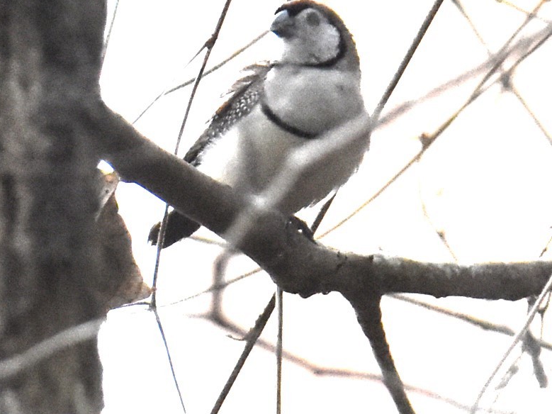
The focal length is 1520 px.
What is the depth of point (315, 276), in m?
0.409
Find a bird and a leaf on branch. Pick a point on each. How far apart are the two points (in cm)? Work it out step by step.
Bird: pixel (284, 114), depth ≈ 47.4 cm
Leaf on branch: pixel (118, 248), depth ≈ 38.9 cm
Gap in the image plane ≈ 5.9 cm
Depth gap = 47.4 - 38.9 = 8.5 cm
Distance = sqrt(gap in the image plane^2 + depth gap^2) = sqrt(5.9^2 + 8.5^2) = 10.3 cm
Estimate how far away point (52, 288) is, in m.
0.269
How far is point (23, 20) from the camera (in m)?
0.272
